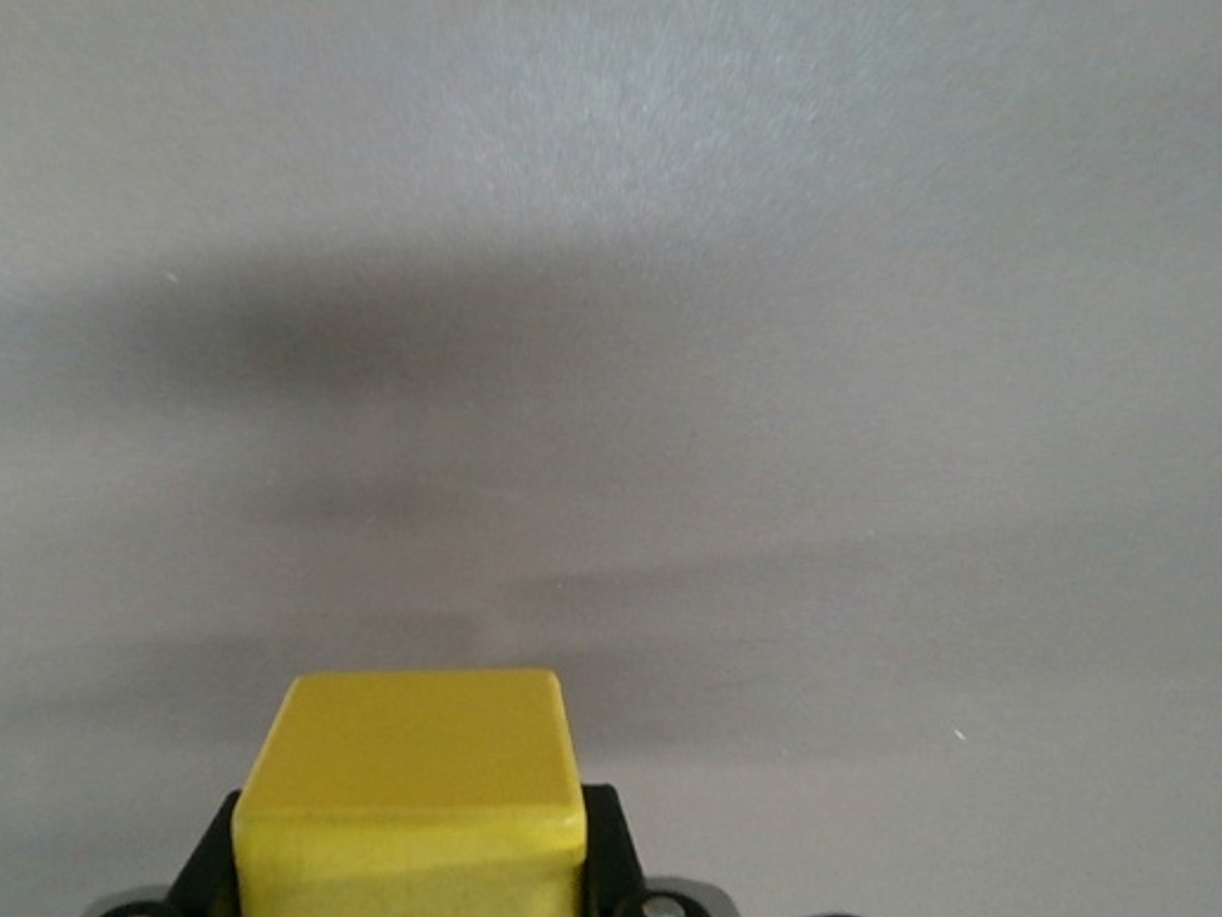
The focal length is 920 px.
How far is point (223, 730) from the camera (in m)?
0.229
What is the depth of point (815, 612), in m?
0.214
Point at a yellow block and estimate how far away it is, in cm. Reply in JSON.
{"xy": [410, 818], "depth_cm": 12.9}
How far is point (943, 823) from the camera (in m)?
0.228
